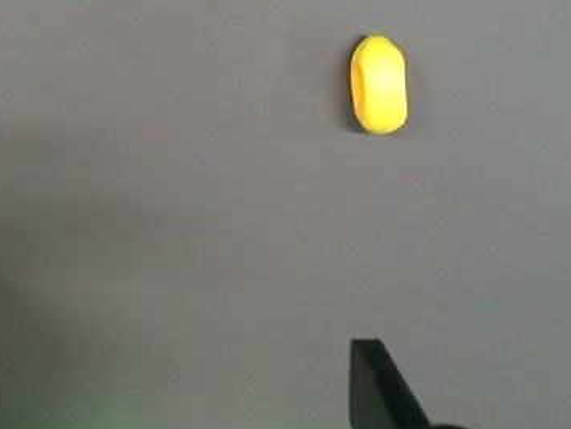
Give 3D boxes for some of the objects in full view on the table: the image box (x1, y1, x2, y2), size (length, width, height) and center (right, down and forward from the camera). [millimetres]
yellow object: [351, 35, 408, 134], [77, 40, 50], [79, -115, 539] mm

